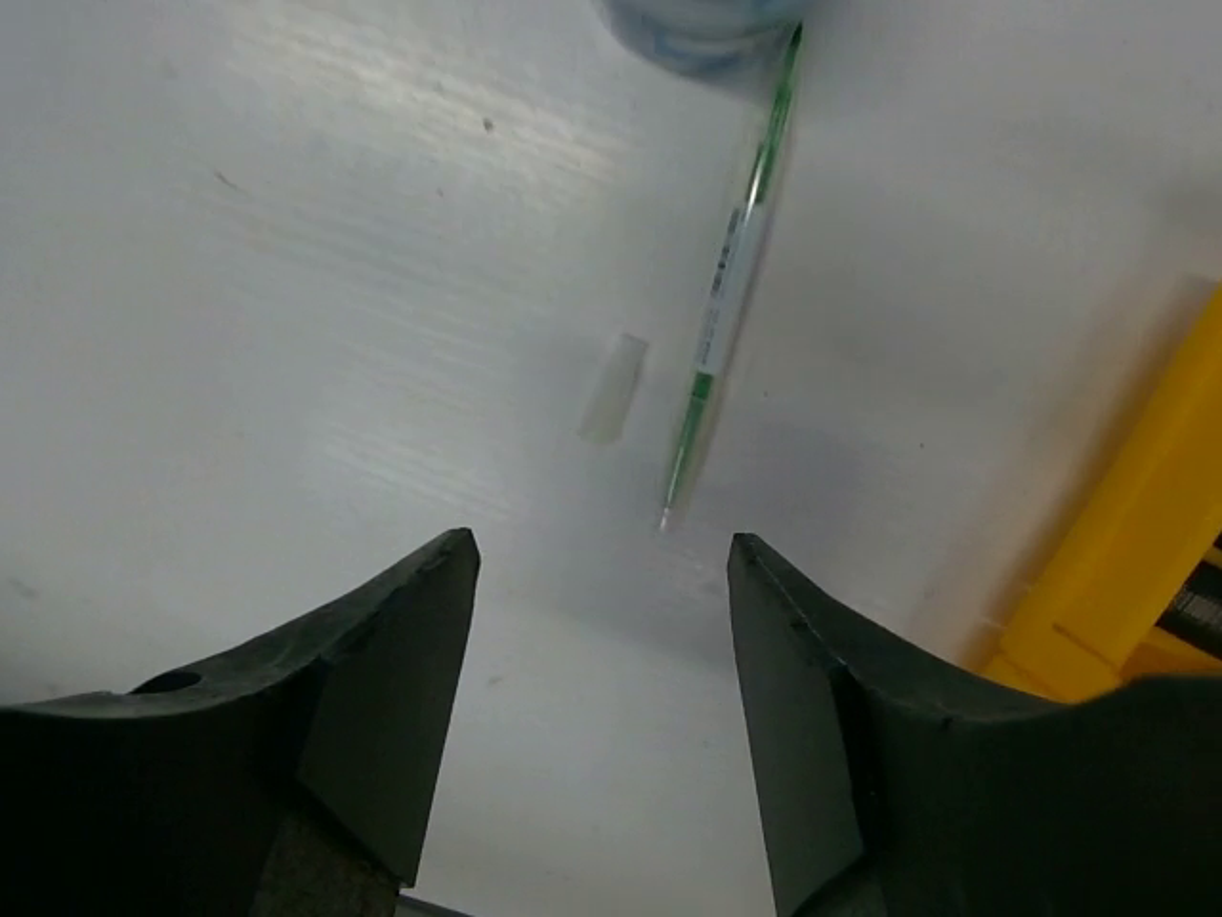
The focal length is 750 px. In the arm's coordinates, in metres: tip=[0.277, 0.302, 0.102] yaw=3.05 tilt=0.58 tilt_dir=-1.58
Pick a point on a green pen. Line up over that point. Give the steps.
Green pen: at (749, 220)
Where the gripper would land: (624, 434)
Offset right in the picture: about 0.034 m
Offset up in the picture: about 0.063 m
Picture right, in the arm's axes = (cos(yaw), sin(yaw)) = (cos(3.05), sin(3.05)) = (-0.996, 0.091)
Picture up, in the arm's axes = (-sin(yaw), cos(yaw)) = (-0.091, -0.996)
Move = offset right * picture right + offset up * picture up = 0.034 * (-0.996, 0.091) + 0.063 * (-0.091, -0.996) = (-0.040, -0.060) m
Target = tip + move = (0.277, 0.302) + (-0.040, -0.060) = (0.237, 0.242) m
Length of the move = sqrt((-0.040)^2 + (-0.060)^2) = 0.072 m
Already lined up (within 0.02 m)? 0.072 >= 0.02, so no
